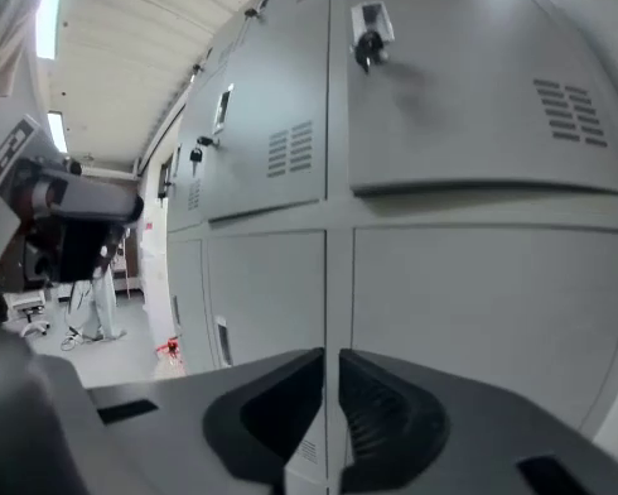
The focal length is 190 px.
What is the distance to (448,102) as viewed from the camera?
11.0cm

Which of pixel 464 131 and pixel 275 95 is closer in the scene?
pixel 464 131

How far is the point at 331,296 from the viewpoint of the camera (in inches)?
7.42

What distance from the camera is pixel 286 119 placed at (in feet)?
0.729

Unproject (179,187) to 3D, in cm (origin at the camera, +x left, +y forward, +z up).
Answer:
(35.1, 46.2, 16.1)

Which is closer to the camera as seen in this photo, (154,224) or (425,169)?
(425,169)

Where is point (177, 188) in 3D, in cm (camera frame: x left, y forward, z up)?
(37.0, 47.6, 16.3)

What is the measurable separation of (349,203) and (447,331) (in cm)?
14.1

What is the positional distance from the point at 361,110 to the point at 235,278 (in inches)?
10.85

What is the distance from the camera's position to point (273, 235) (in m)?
0.236

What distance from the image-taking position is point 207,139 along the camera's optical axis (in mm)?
297

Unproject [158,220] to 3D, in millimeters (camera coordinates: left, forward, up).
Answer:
(1194, 1321, 218)

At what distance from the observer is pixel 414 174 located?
0.424 feet

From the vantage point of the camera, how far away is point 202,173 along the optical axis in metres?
0.371

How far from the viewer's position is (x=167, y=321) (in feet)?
4.166

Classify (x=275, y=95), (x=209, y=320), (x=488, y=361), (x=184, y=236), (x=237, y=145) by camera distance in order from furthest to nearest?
1. (x=184, y=236)
2. (x=209, y=320)
3. (x=237, y=145)
4. (x=275, y=95)
5. (x=488, y=361)

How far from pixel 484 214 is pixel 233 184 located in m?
0.309

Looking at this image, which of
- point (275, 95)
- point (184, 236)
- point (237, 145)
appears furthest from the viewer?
point (184, 236)

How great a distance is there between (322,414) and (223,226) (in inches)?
12.50

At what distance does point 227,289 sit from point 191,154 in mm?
236

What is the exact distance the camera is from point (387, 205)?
6.02 inches

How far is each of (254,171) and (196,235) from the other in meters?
0.223

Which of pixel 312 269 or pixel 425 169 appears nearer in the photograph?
pixel 425 169
